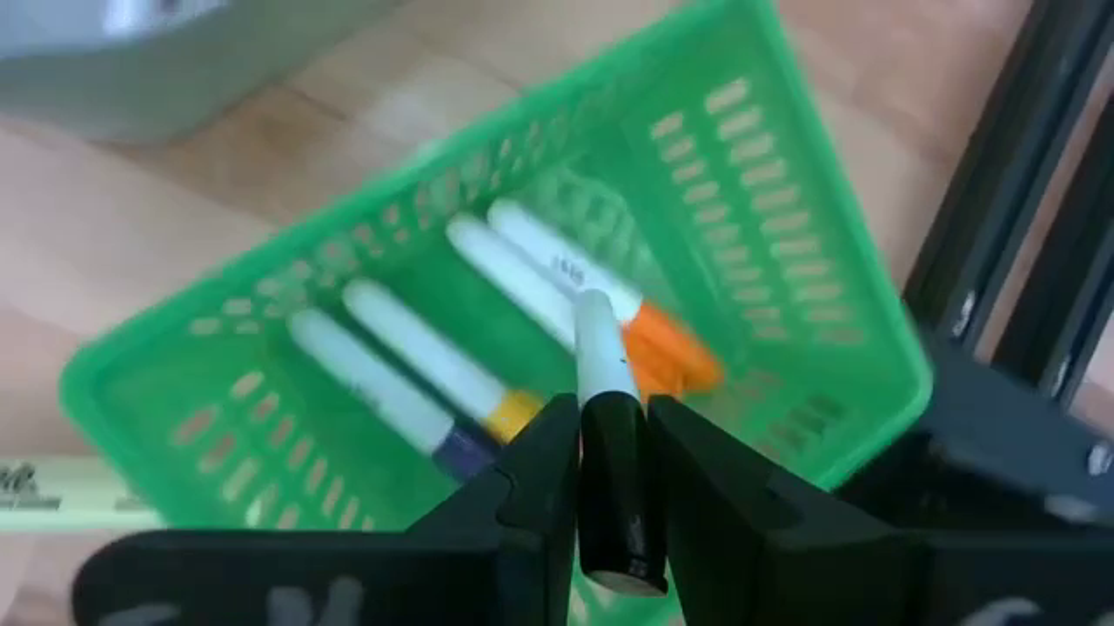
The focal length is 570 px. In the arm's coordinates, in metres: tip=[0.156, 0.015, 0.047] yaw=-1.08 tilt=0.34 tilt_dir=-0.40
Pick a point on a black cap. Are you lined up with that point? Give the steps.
Black cap: at (606, 433)
Where the gripper would land: (615, 411)
Offset right in the picture: about -0.006 m
Offset up in the picture: about 0.001 m
Picture right, in the arm's axes = (cos(yaw), sin(yaw)) = (cos(-1.08), sin(-1.08)) = (0.471, -0.882)
Picture up, in the arm's axes = (-sin(yaw), cos(yaw)) = (0.882, 0.471)
Move = offset right * picture right + offset up * picture up = -0.006 * (0.471, -0.882) + 0.001 * (0.882, 0.471) = (-0.002, 0.006) m
Goal = tip + move = (0.156, 0.015) + (-0.002, 0.006) = (0.154, 0.021) m
Length of the move = sqrt((-0.002)^2 + 0.006^2) = 0.006 m
Lined up (within 0.02 m)? 0.006 < 0.02, so yes
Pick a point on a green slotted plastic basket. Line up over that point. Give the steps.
Green slotted plastic basket: at (765, 207)
Where the gripper would land: (615, 411)
Offset right in the picture: about 0.053 m
Offset up in the picture: about 0.041 m
Picture right, in the arm's axes = (cos(yaw), sin(yaw)) = (cos(-1.08), sin(-1.08)) = (0.471, -0.882)
Picture up, in the arm's axes = (-sin(yaw), cos(yaw)) = (0.882, 0.471)
Move = offset right * picture right + offset up * picture up = 0.053 * (0.471, -0.882) + 0.041 * (0.882, 0.471) = (0.061, -0.027) m
Goal = tip + move = (0.156, 0.015) + (0.061, -0.027) = (0.217, -0.012) m
Length of the move = sqrt(0.061^2 + (-0.027)^2) = 0.067 m
Lined up before moving (within 0.02 m)? 0.067 >= 0.02, so no
